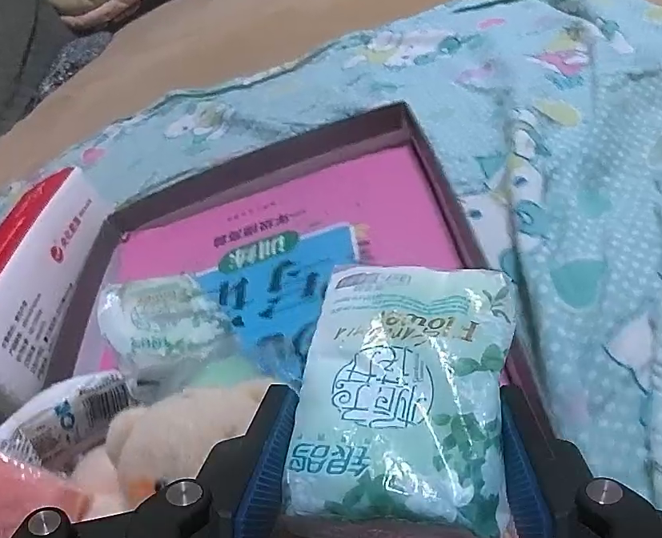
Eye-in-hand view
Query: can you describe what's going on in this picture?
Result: a gripper is holding a shiny plastic packet with a leafy design over an open, shallow box on a bed-like surface with patterned fabric. in and around the box are a plush toy, some plastic-wrapped items, printed paper or books, and a white and red carton.
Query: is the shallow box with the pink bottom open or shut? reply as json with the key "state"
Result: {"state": "open"}
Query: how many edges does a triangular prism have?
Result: nine edges
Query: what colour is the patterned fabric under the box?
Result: it's mostly light blue.
Query: Is it the case that the spot at pixel (x=198, y=6) is closer to the camera than the spot at pixel (x=620, y=261)?
Result: No.
